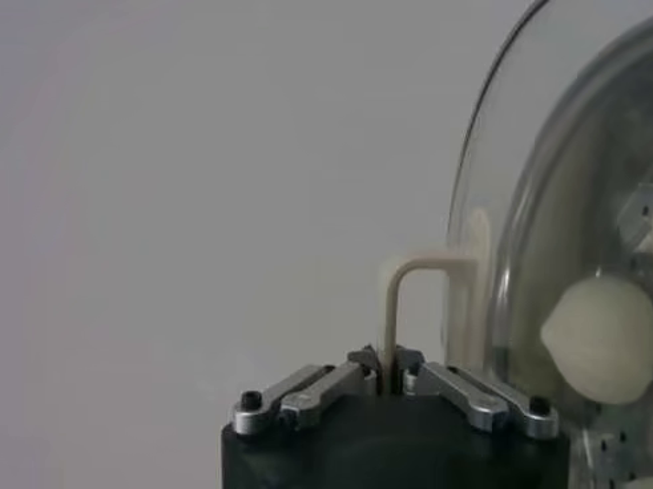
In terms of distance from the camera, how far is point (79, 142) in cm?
48.3

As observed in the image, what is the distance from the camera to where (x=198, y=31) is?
1.441 ft

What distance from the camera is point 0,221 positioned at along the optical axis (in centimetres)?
51.5

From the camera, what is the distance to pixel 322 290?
49.1 cm

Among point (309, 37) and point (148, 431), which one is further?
point (148, 431)

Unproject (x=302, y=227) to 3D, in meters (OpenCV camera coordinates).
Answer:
(-0.025, -0.018, 0.476)

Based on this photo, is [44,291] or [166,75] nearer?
[166,75]

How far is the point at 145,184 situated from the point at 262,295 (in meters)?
0.172

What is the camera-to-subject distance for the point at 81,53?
1.509 feet

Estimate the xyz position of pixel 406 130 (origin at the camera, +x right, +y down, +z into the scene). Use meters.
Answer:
(0.082, -0.116, 0.442)

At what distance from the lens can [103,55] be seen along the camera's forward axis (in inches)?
18.03

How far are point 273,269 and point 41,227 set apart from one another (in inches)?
10.30

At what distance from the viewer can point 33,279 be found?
527mm

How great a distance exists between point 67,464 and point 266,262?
0.373m

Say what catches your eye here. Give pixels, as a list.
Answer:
- lid [524, 134]

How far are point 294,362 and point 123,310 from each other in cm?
20.6

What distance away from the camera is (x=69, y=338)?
53.9 centimetres
